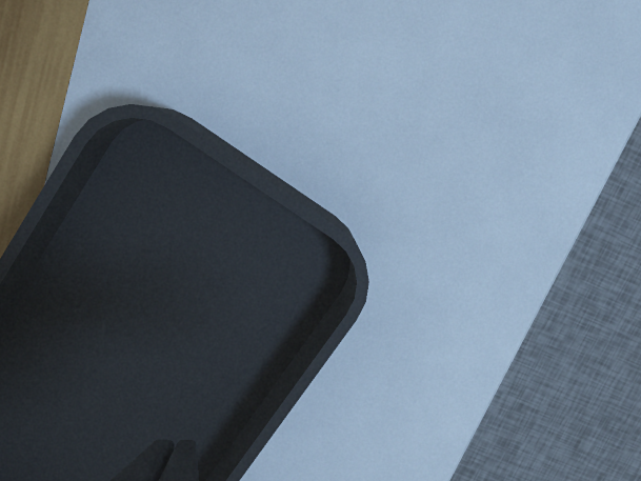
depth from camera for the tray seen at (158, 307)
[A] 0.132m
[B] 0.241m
B
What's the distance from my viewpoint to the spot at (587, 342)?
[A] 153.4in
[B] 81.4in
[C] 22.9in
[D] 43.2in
D
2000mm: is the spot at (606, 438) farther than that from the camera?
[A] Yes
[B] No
B
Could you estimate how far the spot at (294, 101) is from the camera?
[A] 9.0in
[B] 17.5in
A
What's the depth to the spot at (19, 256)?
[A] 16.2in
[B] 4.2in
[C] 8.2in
C
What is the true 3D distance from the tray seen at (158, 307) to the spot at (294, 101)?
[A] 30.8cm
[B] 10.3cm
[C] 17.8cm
B
